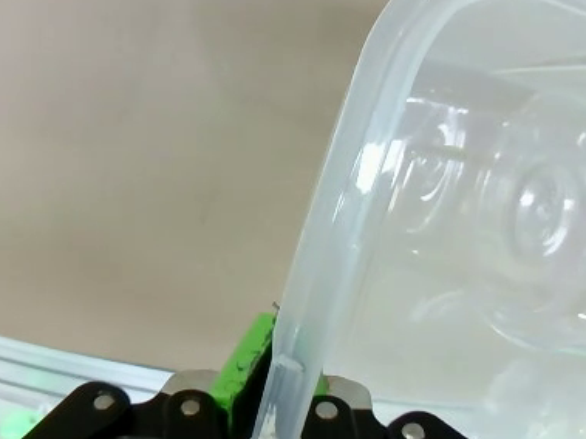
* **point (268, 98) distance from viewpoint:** 34 cm
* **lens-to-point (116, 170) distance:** 33 cm
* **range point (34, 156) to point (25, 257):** 7 cm
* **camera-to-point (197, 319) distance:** 37 cm
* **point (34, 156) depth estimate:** 32 cm
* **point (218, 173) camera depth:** 35 cm
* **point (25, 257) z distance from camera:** 33 cm
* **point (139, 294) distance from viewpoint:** 36 cm
